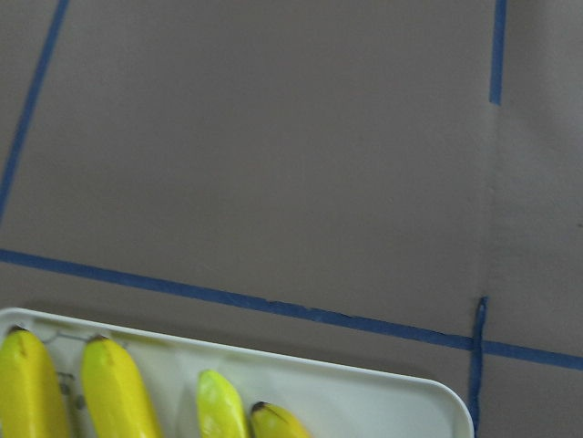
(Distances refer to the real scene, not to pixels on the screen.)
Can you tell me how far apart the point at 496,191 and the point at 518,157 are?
38mm

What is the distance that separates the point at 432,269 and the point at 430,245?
0.019m

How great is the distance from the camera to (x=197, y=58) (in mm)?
385

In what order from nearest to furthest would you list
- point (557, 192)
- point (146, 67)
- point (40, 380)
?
1. point (40, 380)
2. point (557, 192)
3. point (146, 67)

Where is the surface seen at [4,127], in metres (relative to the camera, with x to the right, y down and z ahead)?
(-0.253, -0.083, 0.371)

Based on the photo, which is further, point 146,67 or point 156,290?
point 146,67

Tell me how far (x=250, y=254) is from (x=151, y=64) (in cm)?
19.6

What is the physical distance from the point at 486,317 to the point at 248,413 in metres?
0.201

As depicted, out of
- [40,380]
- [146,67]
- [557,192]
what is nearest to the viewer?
[40,380]

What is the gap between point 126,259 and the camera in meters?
0.346

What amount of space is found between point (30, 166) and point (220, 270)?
0.189 m

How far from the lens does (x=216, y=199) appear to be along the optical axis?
35.7cm

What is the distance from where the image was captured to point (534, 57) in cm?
38.4

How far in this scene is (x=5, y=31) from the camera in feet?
1.282

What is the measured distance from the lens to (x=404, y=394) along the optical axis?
0.321 meters

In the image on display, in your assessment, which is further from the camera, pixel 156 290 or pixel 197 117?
pixel 197 117

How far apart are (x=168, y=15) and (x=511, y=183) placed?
34.2cm

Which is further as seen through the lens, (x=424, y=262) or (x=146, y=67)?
(x=146, y=67)

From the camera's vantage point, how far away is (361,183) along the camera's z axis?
359 mm

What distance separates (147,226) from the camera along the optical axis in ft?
1.155

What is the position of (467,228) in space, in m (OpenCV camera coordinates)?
(0.146, 0.006, 0.351)

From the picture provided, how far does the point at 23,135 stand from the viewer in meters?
0.369

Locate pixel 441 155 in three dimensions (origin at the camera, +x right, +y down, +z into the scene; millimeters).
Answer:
(128, -57, 364)
